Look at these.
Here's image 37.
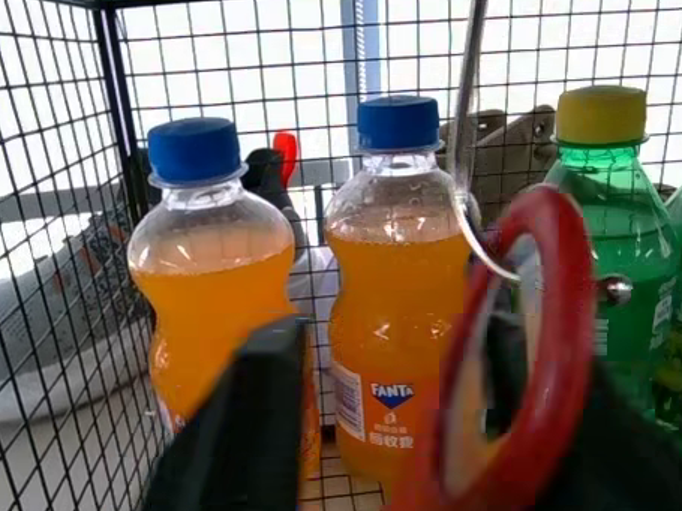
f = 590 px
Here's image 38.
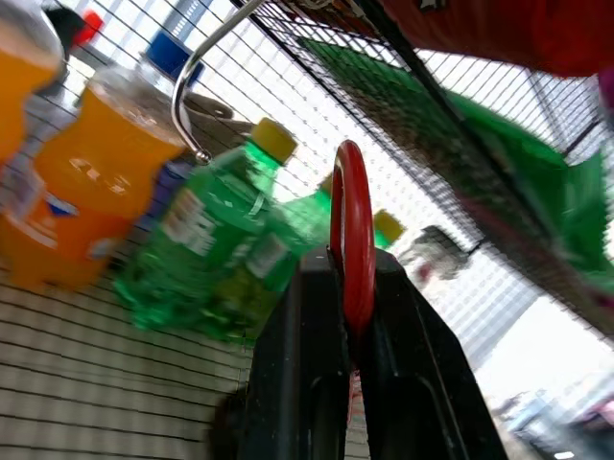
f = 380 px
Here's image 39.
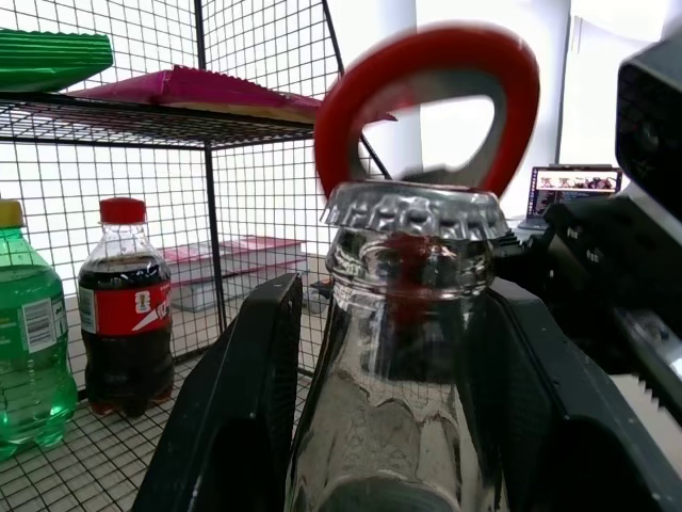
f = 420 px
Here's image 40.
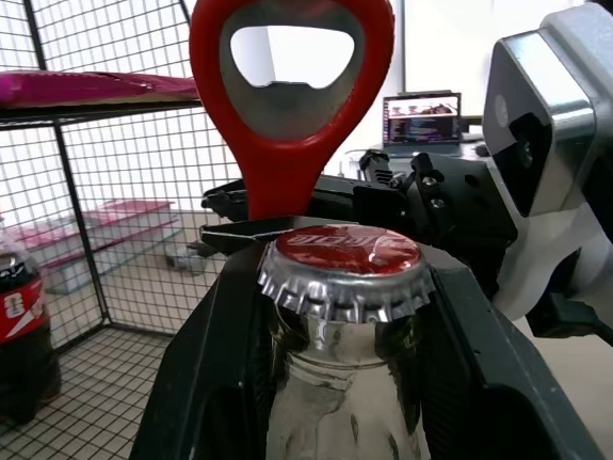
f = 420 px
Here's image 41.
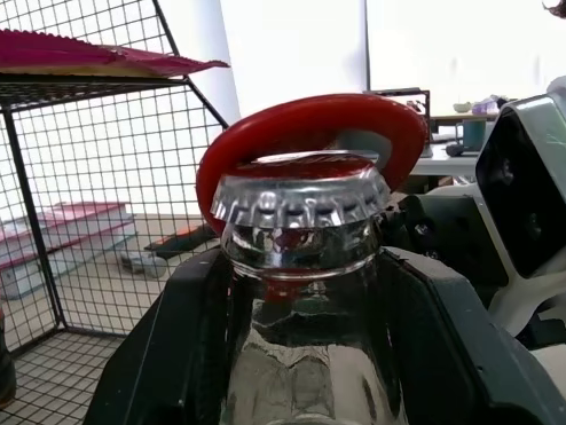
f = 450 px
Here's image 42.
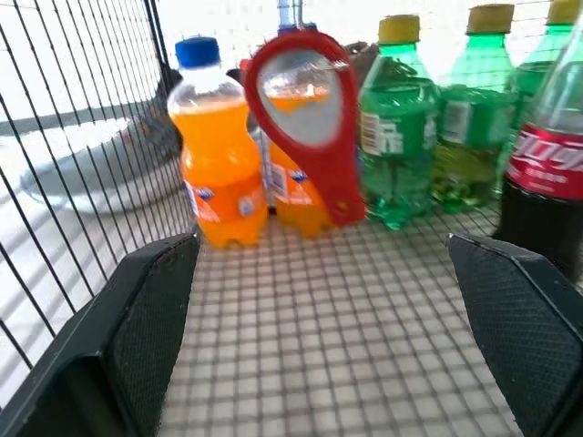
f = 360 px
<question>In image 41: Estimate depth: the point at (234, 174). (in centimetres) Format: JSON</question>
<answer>{"value_cm": 8}</answer>
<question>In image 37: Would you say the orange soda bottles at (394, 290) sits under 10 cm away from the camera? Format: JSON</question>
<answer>{"value": false}</answer>
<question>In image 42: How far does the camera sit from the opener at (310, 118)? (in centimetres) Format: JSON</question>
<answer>{"value_cm": 27}</answer>
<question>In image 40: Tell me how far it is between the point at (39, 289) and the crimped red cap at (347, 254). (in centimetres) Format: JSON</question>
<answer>{"value_cm": 31}</answer>
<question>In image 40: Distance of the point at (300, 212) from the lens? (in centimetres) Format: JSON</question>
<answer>{"value_cm": 11}</answer>
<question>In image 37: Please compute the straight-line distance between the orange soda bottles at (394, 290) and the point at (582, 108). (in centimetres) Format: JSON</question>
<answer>{"value_cm": 9}</answer>
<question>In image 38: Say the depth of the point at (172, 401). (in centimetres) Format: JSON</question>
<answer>{"value_cm": 24}</answer>
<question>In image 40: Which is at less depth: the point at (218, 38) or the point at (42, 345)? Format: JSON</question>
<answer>{"value": "point at (218, 38)"}</answer>
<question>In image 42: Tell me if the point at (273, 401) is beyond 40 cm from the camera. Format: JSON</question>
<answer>{"value": false}</answer>
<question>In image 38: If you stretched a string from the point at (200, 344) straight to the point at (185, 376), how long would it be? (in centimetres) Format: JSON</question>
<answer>{"value_cm": 4}</answer>
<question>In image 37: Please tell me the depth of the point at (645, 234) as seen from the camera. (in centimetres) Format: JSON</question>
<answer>{"value_cm": 22}</answer>
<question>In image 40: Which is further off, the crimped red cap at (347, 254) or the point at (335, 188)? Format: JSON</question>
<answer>{"value": "point at (335, 188)"}</answer>
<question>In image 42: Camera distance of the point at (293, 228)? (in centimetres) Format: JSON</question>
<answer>{"value_cm": 34}</answer>
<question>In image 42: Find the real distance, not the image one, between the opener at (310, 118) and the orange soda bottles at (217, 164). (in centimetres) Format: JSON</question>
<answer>{"value_cm": 8}</answer>
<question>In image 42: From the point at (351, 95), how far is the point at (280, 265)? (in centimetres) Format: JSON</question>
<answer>{"value_cm": 14}</answer>
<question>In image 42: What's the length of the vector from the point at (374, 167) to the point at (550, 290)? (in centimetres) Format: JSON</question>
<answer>{"value_cm": 26}</answer>
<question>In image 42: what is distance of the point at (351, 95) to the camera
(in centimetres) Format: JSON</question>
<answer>{"value_cm": 26}</answer>
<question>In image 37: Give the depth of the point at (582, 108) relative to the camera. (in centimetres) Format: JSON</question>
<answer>{"value_cm": 21}</answer>
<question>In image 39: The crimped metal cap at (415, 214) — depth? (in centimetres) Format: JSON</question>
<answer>{"value_cm": 7}</answer>
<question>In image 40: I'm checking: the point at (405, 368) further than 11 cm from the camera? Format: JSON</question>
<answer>{"value": false}</answer>
